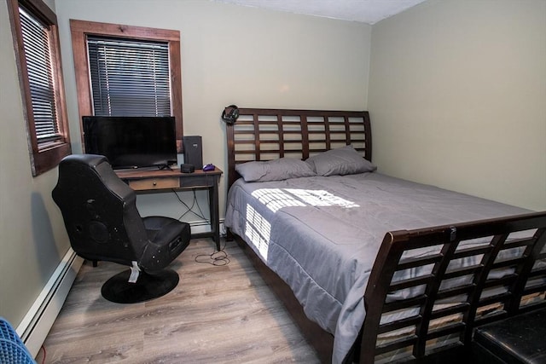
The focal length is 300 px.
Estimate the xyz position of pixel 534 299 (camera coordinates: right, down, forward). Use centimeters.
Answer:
(143, 64, 167)

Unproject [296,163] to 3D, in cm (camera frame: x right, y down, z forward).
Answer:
(25, -20, 320)

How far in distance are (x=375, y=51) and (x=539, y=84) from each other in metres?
1.90

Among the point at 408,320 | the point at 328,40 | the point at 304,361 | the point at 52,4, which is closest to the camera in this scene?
the point at 408,320

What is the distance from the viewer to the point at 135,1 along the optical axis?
280cm

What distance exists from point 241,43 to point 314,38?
86 centimetres

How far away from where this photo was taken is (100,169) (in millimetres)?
1751

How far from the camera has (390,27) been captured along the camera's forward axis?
3.40m

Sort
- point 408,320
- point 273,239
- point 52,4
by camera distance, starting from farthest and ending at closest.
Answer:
point 52,4
point 273,239
point 408,320

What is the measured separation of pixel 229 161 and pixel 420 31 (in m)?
2.31

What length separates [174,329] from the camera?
1.92 meters

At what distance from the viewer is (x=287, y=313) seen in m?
2.10

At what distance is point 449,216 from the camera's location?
193 centimetres

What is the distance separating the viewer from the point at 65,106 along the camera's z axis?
2670 mm

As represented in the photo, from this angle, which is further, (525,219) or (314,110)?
(314,110)

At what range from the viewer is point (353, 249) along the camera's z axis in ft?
4.70

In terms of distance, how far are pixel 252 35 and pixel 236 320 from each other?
9.06 ft

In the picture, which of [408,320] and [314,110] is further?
[314,110]

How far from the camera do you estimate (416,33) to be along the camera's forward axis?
305 centimetres

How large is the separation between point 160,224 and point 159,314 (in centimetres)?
69

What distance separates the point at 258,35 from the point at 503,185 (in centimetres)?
267

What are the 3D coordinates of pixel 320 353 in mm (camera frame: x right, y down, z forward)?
(245, 887, 1573)
